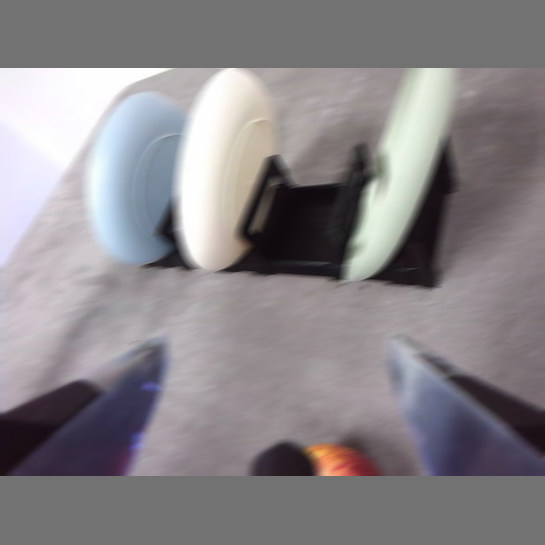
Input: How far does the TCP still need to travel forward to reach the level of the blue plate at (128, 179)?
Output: Looks like 11.3 in.
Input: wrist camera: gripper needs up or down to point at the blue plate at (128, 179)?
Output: Shift up, then it points at the blue plate at (128, 179).
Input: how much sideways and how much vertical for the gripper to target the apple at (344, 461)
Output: Approximately 1.7 in to the right and 5.2 in down.
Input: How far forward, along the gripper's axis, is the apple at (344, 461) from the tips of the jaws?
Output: About 2.8 in, forward only.
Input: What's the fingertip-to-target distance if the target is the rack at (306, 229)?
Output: I'd put it at 12.5 in.
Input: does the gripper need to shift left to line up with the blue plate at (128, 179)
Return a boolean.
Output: true
